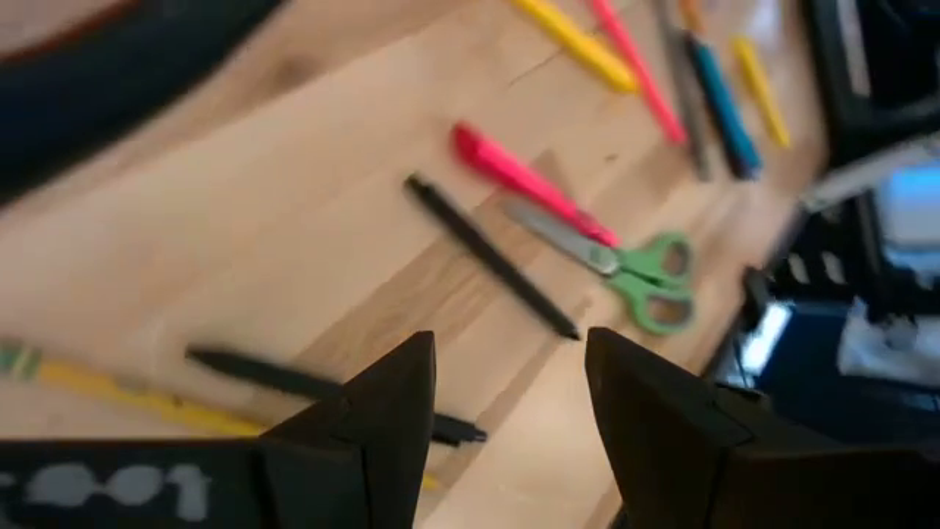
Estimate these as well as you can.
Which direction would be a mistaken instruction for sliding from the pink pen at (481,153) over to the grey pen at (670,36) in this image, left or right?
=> Left.
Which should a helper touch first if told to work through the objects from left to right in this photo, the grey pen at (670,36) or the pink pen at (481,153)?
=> The pink pen.
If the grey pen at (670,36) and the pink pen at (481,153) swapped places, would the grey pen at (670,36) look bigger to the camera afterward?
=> Yes.
